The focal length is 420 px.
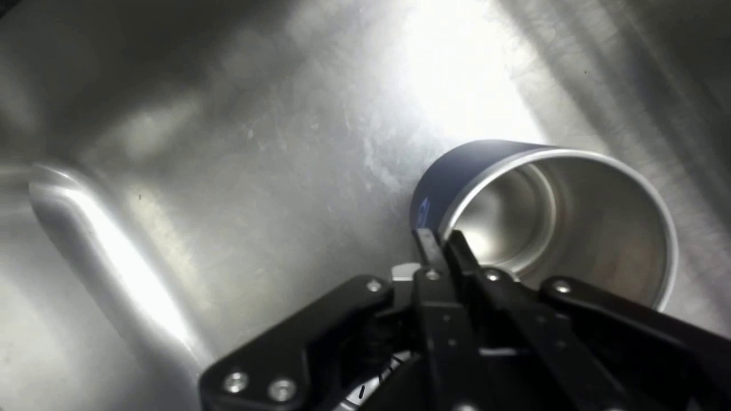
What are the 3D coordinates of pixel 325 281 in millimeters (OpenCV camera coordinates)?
(-28, 52, 291)

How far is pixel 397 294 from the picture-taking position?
0.13 metres

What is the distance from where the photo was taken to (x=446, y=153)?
0.835ft

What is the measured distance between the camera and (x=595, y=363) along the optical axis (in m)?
0.08

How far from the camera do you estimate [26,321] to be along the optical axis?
251mm

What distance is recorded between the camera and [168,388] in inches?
11.83

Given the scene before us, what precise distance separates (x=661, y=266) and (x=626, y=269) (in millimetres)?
16

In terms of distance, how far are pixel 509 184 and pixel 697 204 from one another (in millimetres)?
124

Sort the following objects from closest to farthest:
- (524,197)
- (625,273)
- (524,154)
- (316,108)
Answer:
(524,154)
(625,273)
(524,197)
(316,108)

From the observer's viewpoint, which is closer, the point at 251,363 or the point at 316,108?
the point at 251,363

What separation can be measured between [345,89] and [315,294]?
141 millimetres

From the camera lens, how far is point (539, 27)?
0.26 m

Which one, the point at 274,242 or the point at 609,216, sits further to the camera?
the point at 274,242

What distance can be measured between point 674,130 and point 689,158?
0.066 ft

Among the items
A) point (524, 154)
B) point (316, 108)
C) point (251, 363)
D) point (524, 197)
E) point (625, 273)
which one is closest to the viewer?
point (251, 363)

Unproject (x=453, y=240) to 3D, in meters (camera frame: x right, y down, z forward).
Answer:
(0.033, 0.013, 0.157)

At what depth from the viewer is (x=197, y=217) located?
0.29 metres

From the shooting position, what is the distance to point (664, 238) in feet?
0.57

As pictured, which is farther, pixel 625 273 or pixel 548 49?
pixel 548 49

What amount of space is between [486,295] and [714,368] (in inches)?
1.99

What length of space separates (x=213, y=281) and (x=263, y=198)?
7.0 centimetres

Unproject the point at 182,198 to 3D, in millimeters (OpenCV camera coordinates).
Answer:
(-128, -6, 294)

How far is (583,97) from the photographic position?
26.4 centimetres
